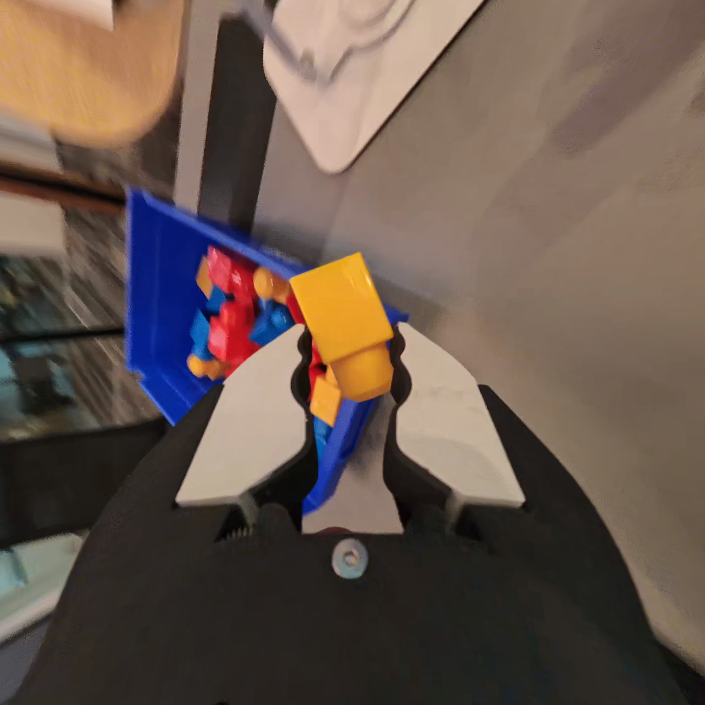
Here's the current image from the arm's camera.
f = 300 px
Input: I want to know how far the surface at (451, 213) is from the surface at (354, 35). Reply in plain English.
Output: Roughly 6 inches.
Input: What's the difference between how far the surface at (23, 564) is and how far the surface at (451, 213) is from the camera? Reply in plain English.
Output: The surface at (23, 564) is 127 inches farther back.
Input: Let me know the depth of the surface at (354, 35). Reply in plain English.
Output: 9 inches.
Input: Is it the case that the surface at (52, 394) lies farther from the camera than the surface at (626, 158)?
Output: yes
Input: Which object lies further away from the lens, the surface at (69, 3) or the surface at (40, 622)? Reply in plain English.
Output: It would be the surface at (40, 622).
Input: Measure the straight-line distance from the surface at (52, 394) to the surface at (69, 3). Reply in plain English.
Output: Somewhere around 212 inches.
Input: Distance, the surface at (23, 564) to the surface at (626, 158)? Reply in plain English.
Output: About 228 inches.
